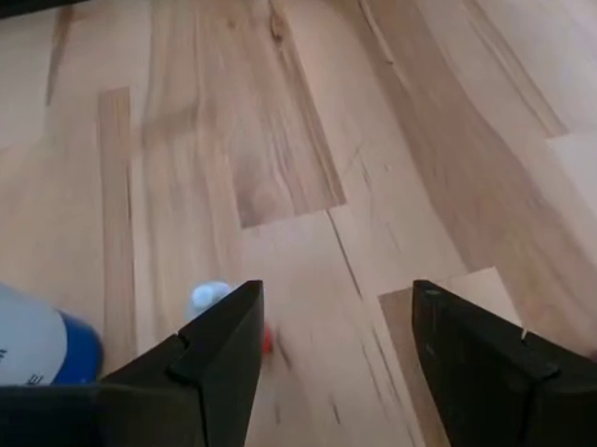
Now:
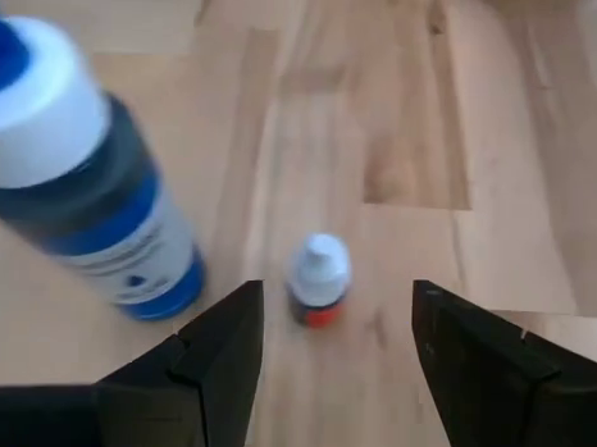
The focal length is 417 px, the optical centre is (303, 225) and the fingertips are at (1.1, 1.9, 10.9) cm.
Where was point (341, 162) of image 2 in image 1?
[212, 195]
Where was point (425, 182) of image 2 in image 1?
[298, 188]
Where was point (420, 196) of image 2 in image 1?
[296, 204]
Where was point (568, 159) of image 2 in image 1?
[427, 123]
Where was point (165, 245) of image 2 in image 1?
[15, 347]
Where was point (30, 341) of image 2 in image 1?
out of view
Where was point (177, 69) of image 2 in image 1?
[36, 156]
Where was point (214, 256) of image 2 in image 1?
[106, 329]
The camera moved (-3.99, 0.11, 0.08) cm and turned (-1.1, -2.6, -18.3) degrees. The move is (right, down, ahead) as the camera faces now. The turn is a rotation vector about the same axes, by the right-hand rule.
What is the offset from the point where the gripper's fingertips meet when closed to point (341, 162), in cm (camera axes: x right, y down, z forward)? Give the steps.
Same point in image 1: (212, 195)
Lens distortion: small
Corrected for the turn = (212, 195) rotated by (1.1, 2.6, 18.3) degrees = (246, 163)
Shift in x = 246 - 341 = -95 px
Pixels from centre = 246 - 303 = -57 px
Depth = (focal length * move right - pixels from centre * move ahead) / shift = (417 * (-3.99) - (-57) * 0.08) / (-95) = (-1663.83 - (-4.56)) / (-95) = -1659.27 / (-95) = 17.5 cm
Right of the camera = (x - centre x) * depth / focal length = (341 - 303) * 17.5 / 417 = 1.6 cm
Down from the camera = (y - centre y) * depth / focal length = (162 - 225) * 17.5 / 417 = -2.6 cm
From the fingertips = (right, down, depth) - fingertips = (1.6, -2.6, 17.5) - (1.1, 1.9, 10.9) = (0.5, -4.5, 6.6) cm
Between the fingers? no
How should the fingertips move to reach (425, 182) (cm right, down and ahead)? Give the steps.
Same point in image 1: (298, 188)
Lens distortion: small
Corrected for the turn = (298, 188) rotated by (1.1, 2.6, 18.3) degrees = (330, 183)
Shift in x = 330 - 425 = -95 px
Pixels from centre = 330 - 303 = 27 px
Depth = (focal length * move right - pixels from centre * move ahead) / shift = (417 * (-3.99) - 27 * 0.08) / (-95) = (-1663.83 - 2.16) / (-95) = -1665.99 / (-95) = 17.5 cm
Right of the camera = (x - centre x) * depth / focal length = (425 - 303) * 17.5 / 417 = 5.1 cm
Down from the camera = (y - centre y) * depth / focal length = (182 - 225) * 17.5 / 417 = -1.8 cm
From the fingertips = (right, down, depth) - fingertips = (5.1, -1.8, 17.5) - (1.1, 1.9, 10.9) = (4.0, -3.7, 6.6) cm
Between the fingers? no
